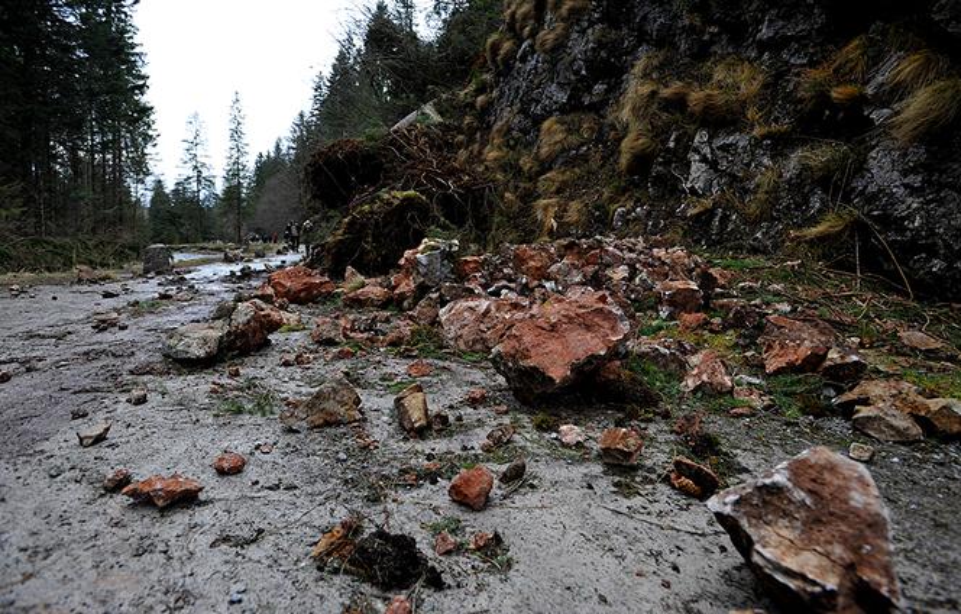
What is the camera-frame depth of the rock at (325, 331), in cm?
349.0
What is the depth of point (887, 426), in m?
1.85
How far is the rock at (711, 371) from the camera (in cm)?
238.5
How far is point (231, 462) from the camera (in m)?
1.65
